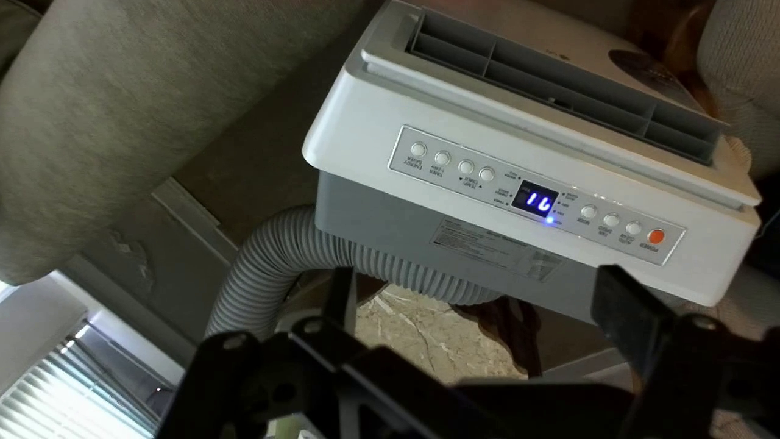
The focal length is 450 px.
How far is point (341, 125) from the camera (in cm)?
44.4
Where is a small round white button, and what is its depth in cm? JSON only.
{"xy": [611, 220], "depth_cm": 46.0}
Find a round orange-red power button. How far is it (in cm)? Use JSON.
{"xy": [655, 236], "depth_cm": 46.6}
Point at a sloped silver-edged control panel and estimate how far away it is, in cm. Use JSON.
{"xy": [573, 198], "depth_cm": 45.7}
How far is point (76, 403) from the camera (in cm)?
110.2
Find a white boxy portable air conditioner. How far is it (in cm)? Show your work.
Position in the image: (524, 146)
Edges: (334, 83), (755, 233)
Span in pixels = √((755 - 334)² + (233 - 83)²) = 447 px
True span ≈ 45.5 cm
Depth = focal length · true span / span in pixels = 450 · 45.5 / 447 = 45.8 cm
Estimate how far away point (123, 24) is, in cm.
54.5
